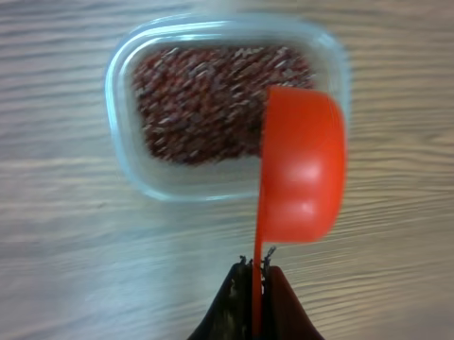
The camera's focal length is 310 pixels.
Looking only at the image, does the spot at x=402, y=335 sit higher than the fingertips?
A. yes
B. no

B

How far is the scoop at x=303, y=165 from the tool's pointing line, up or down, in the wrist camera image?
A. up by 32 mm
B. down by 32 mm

A

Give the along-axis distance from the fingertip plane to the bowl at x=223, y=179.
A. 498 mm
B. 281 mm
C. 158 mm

C

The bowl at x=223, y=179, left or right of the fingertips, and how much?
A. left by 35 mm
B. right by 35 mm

A

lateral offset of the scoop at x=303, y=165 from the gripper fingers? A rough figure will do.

right by 12 mm

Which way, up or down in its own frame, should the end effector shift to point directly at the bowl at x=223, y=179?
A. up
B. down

B

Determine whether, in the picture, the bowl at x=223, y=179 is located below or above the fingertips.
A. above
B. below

A

